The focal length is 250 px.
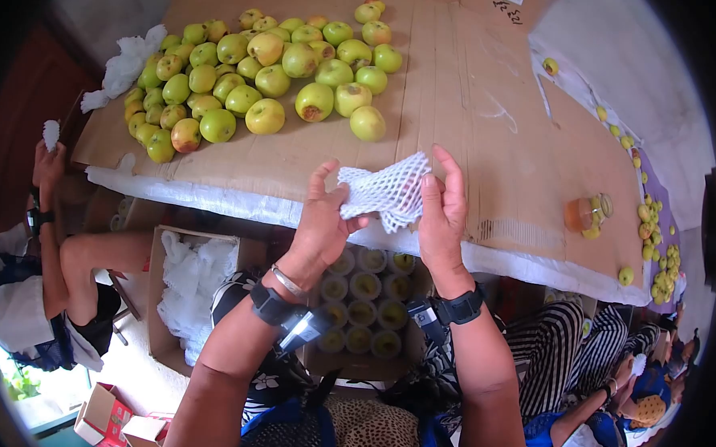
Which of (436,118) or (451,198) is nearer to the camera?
(451,198)

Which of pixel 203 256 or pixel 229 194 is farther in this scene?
pixel 203 256

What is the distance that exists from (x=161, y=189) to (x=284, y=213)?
0.259 m

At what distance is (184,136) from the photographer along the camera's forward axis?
1.040 feet

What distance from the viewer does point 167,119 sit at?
32.9 cm

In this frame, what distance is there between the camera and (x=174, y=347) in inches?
21.86

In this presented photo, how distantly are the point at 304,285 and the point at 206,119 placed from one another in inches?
12.46

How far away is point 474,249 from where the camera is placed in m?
0.365

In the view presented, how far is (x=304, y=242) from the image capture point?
0.822 feet

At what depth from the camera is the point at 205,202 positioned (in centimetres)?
35.4

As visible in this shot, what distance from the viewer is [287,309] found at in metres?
0.256

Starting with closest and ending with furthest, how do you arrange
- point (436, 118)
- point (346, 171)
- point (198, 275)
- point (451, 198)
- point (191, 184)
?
point (451, 198) < point (346, 171) < point (191, 184) < point (436, 118) < point (198, 275)

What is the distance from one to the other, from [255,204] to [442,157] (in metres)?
0.278

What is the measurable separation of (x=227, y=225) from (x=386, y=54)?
65.8cm

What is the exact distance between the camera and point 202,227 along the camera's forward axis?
2.327 feet

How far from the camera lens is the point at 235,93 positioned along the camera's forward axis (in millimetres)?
331

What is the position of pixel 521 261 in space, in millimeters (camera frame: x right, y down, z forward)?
(294, 65, 367)

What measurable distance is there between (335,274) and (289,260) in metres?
0.414

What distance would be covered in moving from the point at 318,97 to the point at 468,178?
0.915 ft

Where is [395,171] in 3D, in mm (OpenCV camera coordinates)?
(42, -59, 271)

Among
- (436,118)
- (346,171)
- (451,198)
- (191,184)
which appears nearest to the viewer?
(451,198)

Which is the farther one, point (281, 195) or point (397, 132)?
point (397, 132)

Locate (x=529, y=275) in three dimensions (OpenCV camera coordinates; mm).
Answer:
(319, 95, 369)
